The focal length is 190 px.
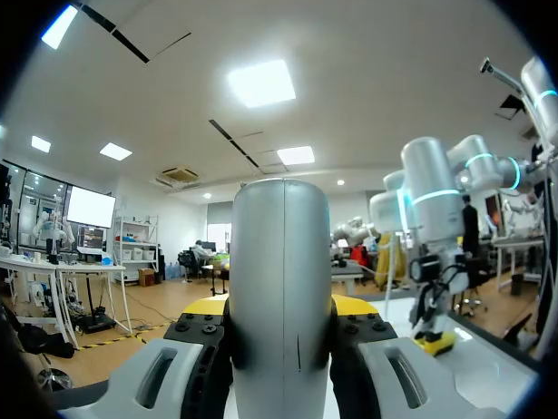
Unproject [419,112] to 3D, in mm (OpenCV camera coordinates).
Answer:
(1939, -1370, 1887)

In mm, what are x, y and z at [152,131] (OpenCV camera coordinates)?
(-1910, -1183, 2277)

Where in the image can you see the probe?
[284, 280]

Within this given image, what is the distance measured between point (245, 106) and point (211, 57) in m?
0.837

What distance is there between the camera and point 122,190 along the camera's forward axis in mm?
3518

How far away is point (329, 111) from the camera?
220.4cm

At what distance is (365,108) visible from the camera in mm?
2067

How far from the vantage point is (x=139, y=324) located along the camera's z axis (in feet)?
4.991

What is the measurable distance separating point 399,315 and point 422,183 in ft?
1.351

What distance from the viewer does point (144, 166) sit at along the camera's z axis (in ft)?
10.716

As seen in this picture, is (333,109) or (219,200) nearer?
(333,109)

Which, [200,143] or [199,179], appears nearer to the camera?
[200,143]

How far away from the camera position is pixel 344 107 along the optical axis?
2108mm

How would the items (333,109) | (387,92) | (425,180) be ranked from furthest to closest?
(333,109), (387,92), (425,180)

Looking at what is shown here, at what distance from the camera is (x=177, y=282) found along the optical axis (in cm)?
408.9

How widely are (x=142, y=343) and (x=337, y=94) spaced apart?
3383mm

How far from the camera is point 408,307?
18.11 inches

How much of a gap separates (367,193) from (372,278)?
7.306ft
